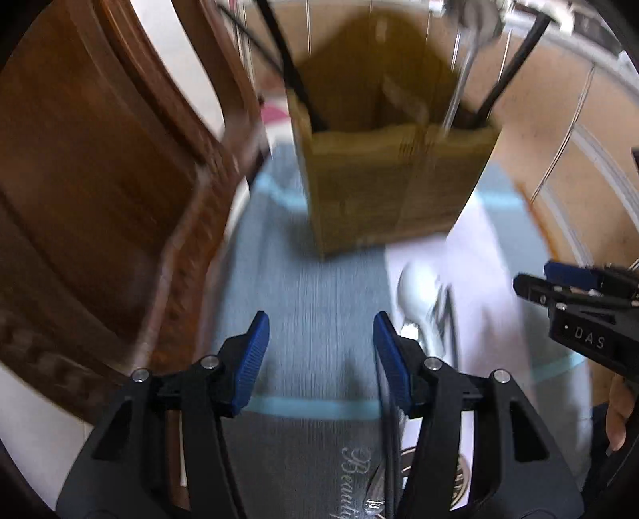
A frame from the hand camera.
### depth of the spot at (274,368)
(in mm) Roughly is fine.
185 mm

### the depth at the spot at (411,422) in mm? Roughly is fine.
153 mm

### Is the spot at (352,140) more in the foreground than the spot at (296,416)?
yep

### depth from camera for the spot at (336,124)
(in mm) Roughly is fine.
169 mm

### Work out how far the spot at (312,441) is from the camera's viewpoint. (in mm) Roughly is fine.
149 mm

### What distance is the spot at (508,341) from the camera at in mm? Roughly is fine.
174 mm

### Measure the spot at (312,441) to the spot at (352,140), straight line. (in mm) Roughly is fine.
209 mm

